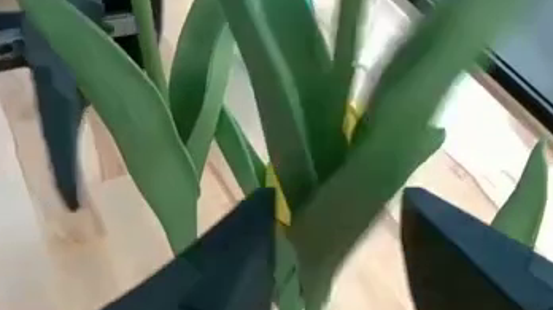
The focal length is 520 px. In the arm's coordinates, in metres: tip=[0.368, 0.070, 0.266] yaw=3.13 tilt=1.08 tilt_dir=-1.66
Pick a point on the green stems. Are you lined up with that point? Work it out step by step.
Green stems: pixel (304, 105)
Going straight down, the gripper lands at: (338, 246)
Error right in the image ≈ -0.011 m
Error up in the image ≈ 0.019 m
Image right, in the arm's axes = (cos(yaw), sin(yaw)) = (cos(3.13), sin(3.13)) = (-1.000, 0.012)
Image up, in the arm's axes = (-sin(yaw), cos(yaw)) = (-0.012, -1.000)
Move = error right · image right + error up · image up = -0.011 · (-1.000, 0.012) + 0.019 · (-0.012, -1.000) = (0.011, -0.019) m
New position = tip + move = (0.368, 0.070) + (0.011, -0.019) = (0.379, 0.051) m
Length of the move = √(0.011² + (-0.019)²) = 0.022 m
Lined up (within 0.02 m)? 0.022 ≥ 0.02, so no
